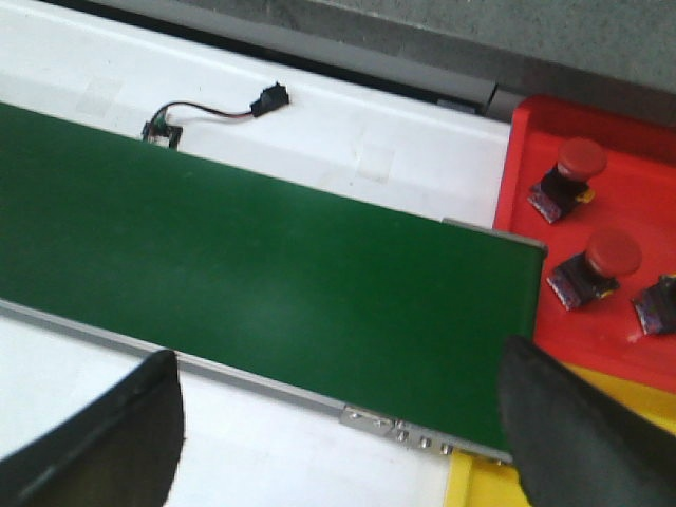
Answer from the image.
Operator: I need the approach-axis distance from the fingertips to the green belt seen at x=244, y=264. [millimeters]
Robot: 238 mm from the fingertips.
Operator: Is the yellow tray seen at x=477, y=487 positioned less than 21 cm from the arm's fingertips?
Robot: Nope.
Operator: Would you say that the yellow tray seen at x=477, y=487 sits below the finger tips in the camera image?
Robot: Yep.
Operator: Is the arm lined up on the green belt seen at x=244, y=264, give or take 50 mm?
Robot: Nope.
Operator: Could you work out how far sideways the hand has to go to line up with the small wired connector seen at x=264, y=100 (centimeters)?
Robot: Should be 6.9 cm to the left.
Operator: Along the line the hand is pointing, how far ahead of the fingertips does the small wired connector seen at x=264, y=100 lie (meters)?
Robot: About 0.422 m along the axis.
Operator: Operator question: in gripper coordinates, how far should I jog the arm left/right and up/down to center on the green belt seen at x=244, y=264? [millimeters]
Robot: It's 66 mm to the left and 72 mm down in the gripper's frame.
